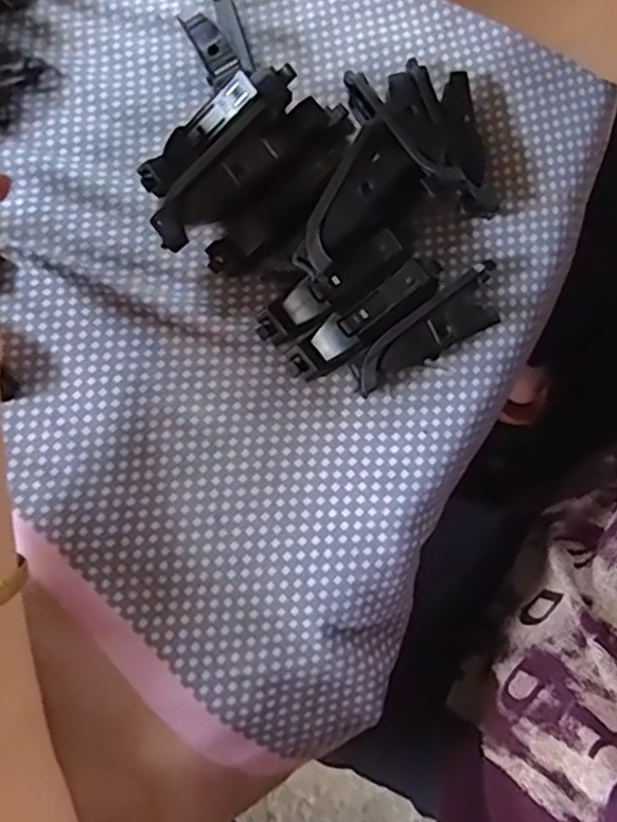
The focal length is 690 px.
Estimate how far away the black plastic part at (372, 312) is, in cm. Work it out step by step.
Endpoints: (298, 372), (430, 270)
Real size ≈ 6.7 cm
Size in pixels = √((430 − 298)² + (372 − 270)²) = 167 px
Distance = focal length × real size / size in pixels = 690 × 6.7 / 167 = 27.7 cm
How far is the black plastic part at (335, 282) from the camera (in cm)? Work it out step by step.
Endpoints: (257, 334), (402, 241)
Real size ≈ 6.8 cm
Size in pixels = √((402 − 257)² + (334 − 241)²) = 172 px
Distance = focal length × real size / size in pixels = 690 × 6.8 / 172 = 27.3 cm
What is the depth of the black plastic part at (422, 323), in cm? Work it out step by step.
Endpoints: (492, 261), (365, 397)
Real size ≈ 7.5 cm
Size in pixels = √((492 − 365)² + (397 − 261)²) = 186 px
Distance = focal length × real size / size in pixels = 690 × 7.5 / 186 = 27.8 cm
